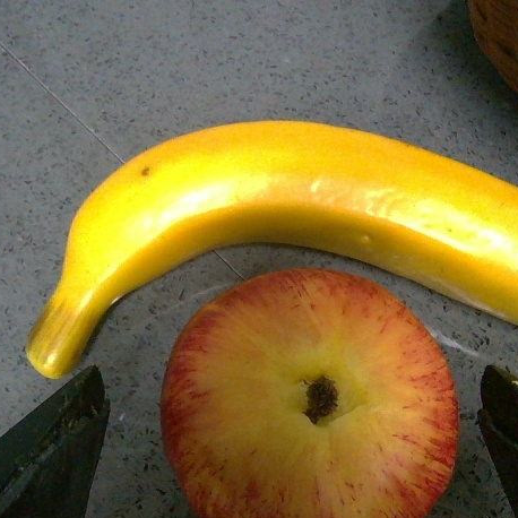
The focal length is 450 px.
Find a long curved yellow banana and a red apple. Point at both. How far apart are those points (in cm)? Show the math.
Long curved yellow banana: at (377, 200), depth ~ 13.5 cm
Red apple: at (309, 419), depth ~ 8.8 cm
Gap across the image ~ 5.8 cm
Depth gap = 13.5 - 8.8 = 4.7 cm
Total distance = sqrt(gap across the image**2 + depth gap**2) = sqrt(5.8**2 + 4.7**2) = 7.5 cm
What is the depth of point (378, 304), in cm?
9.7
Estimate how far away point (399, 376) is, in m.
0.088
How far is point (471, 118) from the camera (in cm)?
19.3
